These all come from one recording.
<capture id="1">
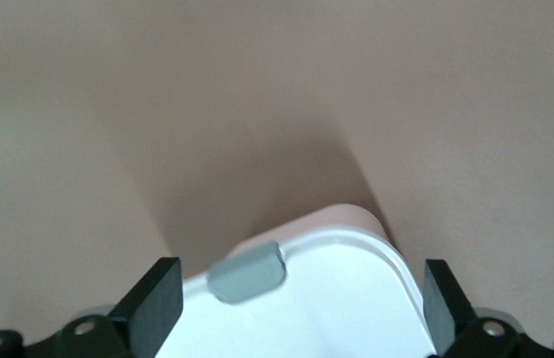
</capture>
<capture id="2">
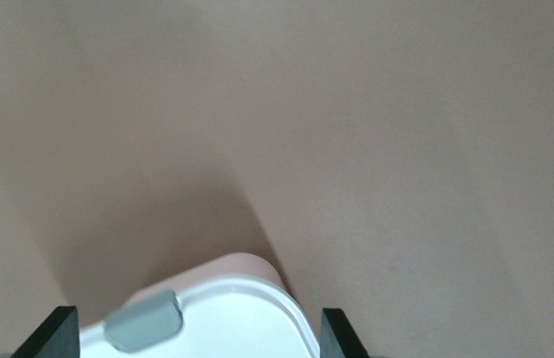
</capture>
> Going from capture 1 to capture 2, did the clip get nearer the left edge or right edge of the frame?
Left edge
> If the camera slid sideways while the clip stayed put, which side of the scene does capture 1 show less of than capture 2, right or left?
Right
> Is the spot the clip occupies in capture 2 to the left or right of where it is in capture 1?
Left
